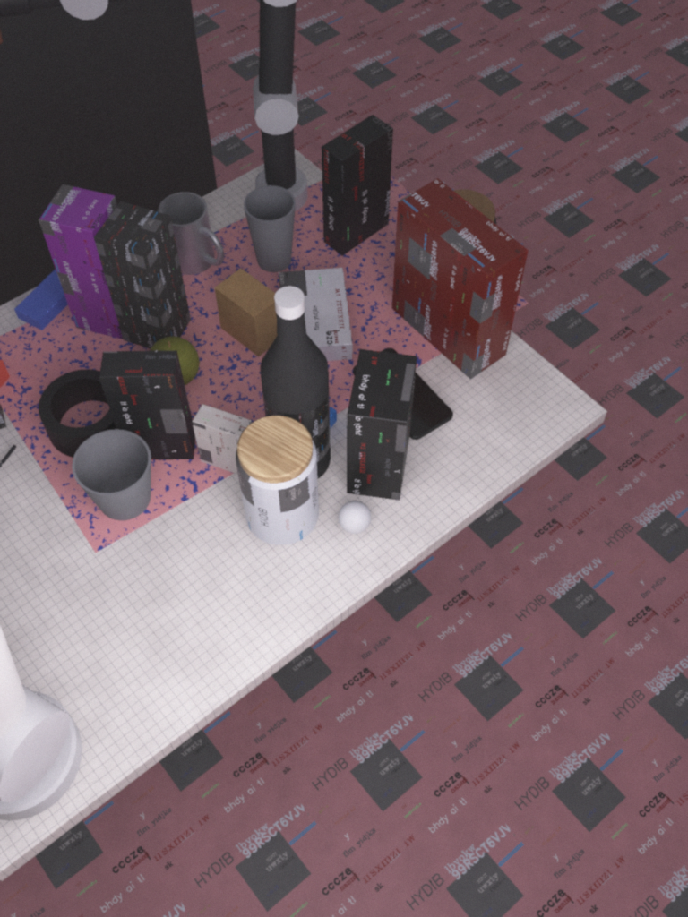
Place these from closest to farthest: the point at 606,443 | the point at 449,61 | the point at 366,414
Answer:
the point at 366,414
the point at 606,443
the point at 449,61

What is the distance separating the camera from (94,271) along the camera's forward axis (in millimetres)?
1270

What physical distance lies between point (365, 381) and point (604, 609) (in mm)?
931

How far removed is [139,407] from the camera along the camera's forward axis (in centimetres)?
117.2

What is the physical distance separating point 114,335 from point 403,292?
1.310 feet

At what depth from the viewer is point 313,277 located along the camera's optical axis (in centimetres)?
139.4

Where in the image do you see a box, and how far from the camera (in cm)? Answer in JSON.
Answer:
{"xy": [150, 400], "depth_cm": 116.2}

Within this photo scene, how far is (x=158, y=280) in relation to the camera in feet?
4.119

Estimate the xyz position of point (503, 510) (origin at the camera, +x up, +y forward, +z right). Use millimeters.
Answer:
(-103, 1964, 311)

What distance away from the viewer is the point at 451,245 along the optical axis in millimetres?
1197

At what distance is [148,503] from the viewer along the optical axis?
122.8 cm

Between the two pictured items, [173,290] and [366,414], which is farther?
[173,290]

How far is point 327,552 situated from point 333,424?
185 mm

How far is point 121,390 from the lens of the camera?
1145 millimetres

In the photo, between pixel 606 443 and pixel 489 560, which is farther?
pixel 606 443

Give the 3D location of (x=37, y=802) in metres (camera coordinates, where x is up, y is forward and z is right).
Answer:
(-0.347, 1.009, -0.309)

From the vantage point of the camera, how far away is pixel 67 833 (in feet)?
5.368

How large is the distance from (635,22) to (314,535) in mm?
2254
